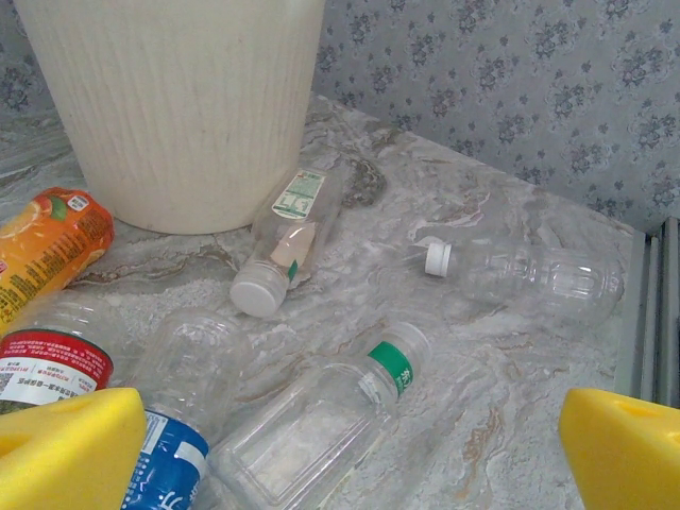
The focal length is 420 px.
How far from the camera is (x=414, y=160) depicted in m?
0.579

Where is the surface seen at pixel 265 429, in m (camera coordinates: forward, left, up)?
(0.218, 0.042, -0.092)

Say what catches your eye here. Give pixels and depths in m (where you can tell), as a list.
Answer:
- white-capped clear bottle [284,249]
- red-labelled bottle [48,367]: 0.220 m
- bin [170,105]: 0.304 m
- green-banded clear bottle [318,425]
- blue-labelled bottle [170,472]: 0.199 m
- orange bottle [44,249]: 0.292 m

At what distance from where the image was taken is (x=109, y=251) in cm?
36.9

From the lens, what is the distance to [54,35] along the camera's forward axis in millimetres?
279

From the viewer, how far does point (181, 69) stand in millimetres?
287

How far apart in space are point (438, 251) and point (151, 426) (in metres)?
0.276

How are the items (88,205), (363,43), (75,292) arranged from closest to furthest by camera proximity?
(75,292) → (88,205) → (363,43)

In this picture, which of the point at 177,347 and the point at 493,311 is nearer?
the point at 177,347

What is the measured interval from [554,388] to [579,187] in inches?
15.97

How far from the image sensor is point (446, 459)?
0.280 metres

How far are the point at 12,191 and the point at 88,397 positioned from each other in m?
0.433

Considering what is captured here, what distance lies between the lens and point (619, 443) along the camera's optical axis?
0.243 feet

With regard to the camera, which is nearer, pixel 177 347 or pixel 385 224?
pixel 177 347

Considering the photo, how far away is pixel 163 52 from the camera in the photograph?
0.277 m

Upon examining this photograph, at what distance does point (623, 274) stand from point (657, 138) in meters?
0.219

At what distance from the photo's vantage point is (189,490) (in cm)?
20.5

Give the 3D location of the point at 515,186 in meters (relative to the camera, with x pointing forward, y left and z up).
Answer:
(0.573, -0.236, 0.095)
